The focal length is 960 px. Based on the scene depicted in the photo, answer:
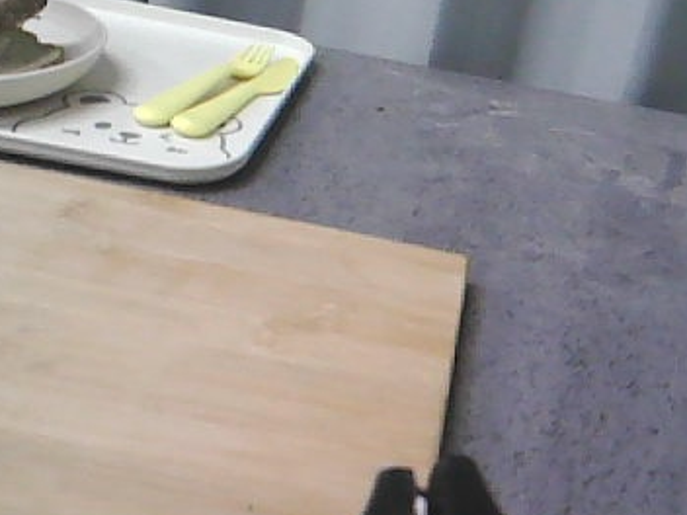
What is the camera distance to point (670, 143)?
670 mm

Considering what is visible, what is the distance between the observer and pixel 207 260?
40.8 cm

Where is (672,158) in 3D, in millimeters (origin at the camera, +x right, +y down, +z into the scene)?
(224, -67, 642)

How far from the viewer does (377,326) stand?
0.379m

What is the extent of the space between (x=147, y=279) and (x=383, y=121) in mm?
279

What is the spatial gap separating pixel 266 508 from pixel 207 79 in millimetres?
383

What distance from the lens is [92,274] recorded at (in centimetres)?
38.8

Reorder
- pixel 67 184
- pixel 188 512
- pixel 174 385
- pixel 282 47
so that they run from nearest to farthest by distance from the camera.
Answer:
pixel 188 512
pixel 174 385
pixel 67 184
pixel 282 47

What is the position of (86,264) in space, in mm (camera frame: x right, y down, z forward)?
(-102, 3, 394)

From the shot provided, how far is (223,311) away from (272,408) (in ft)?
0.205

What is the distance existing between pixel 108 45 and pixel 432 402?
427 mm

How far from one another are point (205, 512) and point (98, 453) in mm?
41

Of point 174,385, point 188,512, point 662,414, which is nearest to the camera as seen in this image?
point 188,512

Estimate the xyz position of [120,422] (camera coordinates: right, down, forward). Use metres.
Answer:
(-0.071, 0.052, 0.312)

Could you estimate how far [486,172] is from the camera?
22.70 inches

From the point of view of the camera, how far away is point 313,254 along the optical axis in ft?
1.385

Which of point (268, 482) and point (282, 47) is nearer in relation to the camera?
point (268, 482)

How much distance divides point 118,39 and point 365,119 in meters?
0.188

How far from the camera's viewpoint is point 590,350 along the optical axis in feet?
1.354

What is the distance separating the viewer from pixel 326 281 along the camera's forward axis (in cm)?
40.4

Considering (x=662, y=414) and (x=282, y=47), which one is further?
(x=282, y=47)

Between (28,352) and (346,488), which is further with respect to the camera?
(28,352)

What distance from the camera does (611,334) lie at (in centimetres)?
42.7
